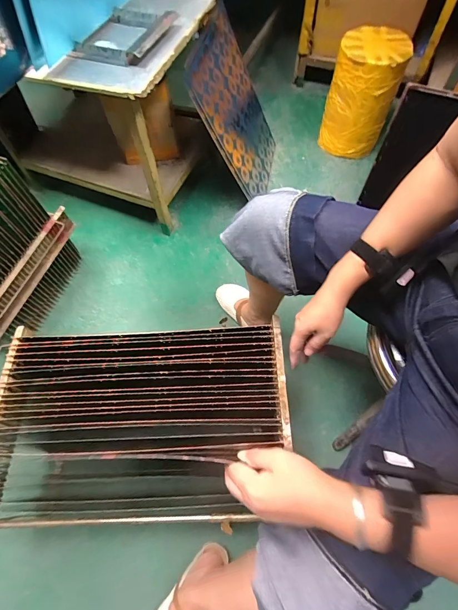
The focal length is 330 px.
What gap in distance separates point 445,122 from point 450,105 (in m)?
0.03

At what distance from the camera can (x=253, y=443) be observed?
616 mm

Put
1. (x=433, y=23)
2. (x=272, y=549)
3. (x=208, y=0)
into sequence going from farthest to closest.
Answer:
(x=433, y=23)
(x=208, y=0)
(x=272, y=549)

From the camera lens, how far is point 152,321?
995 millimetres

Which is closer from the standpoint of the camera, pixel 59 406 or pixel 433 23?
pixel 59 406

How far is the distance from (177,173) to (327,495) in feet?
3.24

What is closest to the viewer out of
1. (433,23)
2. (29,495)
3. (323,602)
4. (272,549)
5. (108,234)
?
(323,602)

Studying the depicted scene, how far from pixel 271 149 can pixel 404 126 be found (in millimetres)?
727

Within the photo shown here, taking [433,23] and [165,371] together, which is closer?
[165,371]

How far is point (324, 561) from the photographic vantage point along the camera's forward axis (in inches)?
15.33

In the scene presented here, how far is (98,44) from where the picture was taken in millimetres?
719

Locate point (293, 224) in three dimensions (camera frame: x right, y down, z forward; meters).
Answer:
(0.104, -0.130, 0.534)

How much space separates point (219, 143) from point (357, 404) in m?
0.81

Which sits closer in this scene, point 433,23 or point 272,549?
point 272,549

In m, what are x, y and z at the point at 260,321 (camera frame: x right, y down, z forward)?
(0.081, 0.042, 0.847)

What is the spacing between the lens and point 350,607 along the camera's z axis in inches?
14.07

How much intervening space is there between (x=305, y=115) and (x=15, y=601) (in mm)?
1794

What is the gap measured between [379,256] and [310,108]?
1.30 metres

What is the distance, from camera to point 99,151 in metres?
1.07

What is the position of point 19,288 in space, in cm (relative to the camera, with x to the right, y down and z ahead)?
(-53.2, -4.2, 83.5)

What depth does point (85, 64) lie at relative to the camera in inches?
28.32

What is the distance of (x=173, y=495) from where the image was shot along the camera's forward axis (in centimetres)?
58.0

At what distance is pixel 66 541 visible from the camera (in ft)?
2.47
